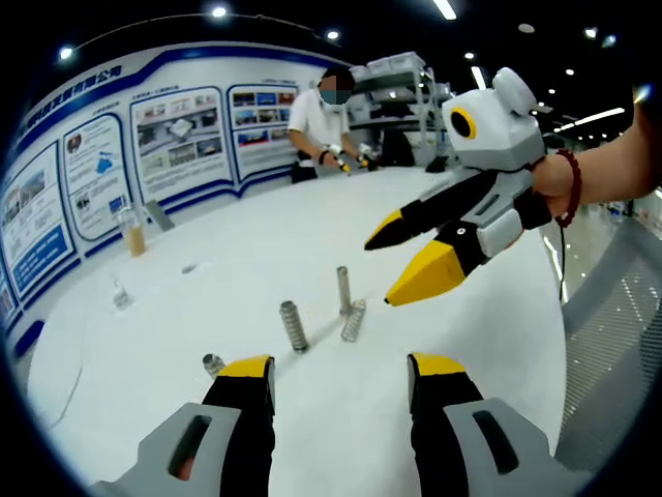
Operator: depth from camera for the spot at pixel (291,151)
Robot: 242.2 centimetres
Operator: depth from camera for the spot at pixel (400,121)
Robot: 196.8 centimetres
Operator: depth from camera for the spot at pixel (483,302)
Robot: 21.8 centimetres
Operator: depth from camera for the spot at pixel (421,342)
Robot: 19.0 centimetres
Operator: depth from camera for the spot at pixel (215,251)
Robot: 45.9 centimetres
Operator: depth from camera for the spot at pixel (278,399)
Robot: 15.1 centimetres
